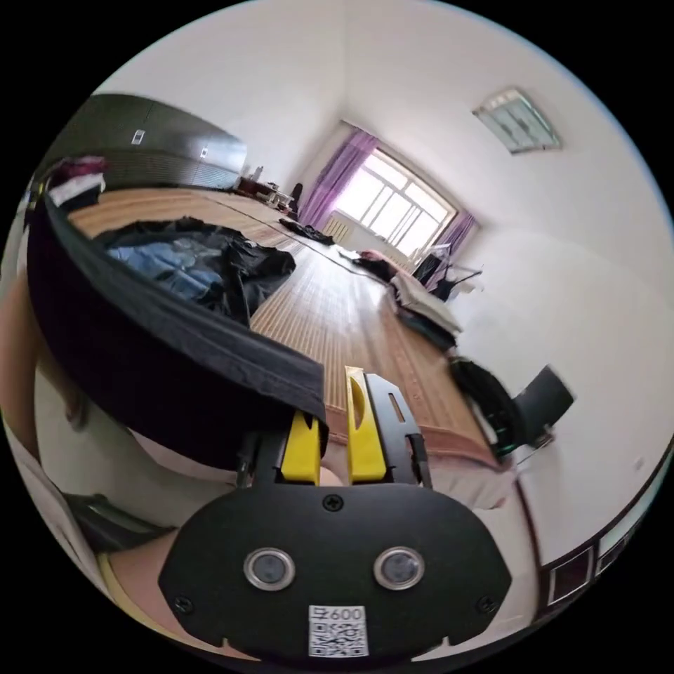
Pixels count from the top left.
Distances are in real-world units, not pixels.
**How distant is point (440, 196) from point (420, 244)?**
1.22 m

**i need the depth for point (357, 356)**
0.45 m

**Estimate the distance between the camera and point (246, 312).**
0.31 m

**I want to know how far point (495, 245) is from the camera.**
2.78 m

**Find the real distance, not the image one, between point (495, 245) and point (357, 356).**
4.32 m

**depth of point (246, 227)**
0.74 m

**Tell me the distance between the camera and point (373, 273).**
1.27 m

